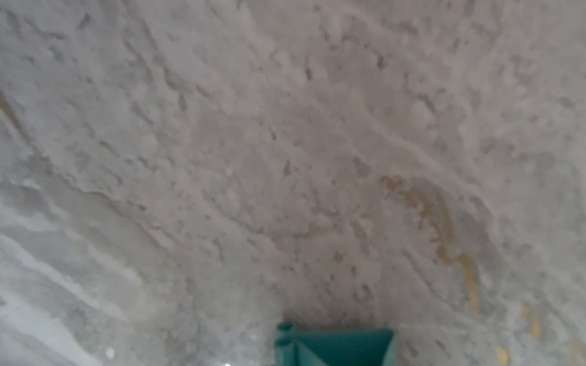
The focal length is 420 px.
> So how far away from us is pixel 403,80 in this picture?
Roughly 7.8 cm
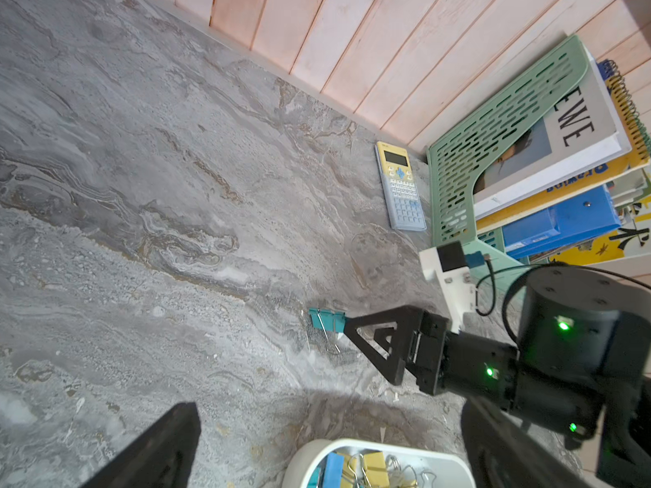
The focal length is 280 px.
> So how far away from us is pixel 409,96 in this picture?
Roughly 53.2 cm
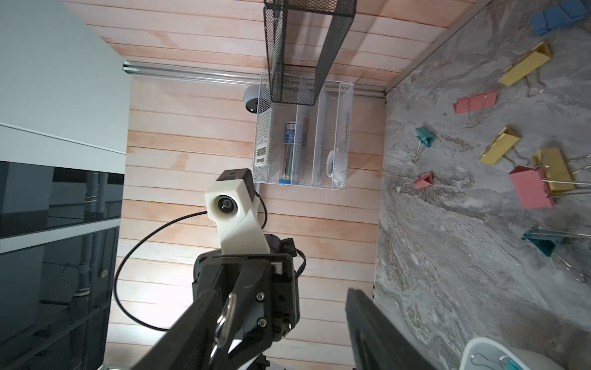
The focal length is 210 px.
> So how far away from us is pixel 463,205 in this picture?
Roughly 37.7 cm
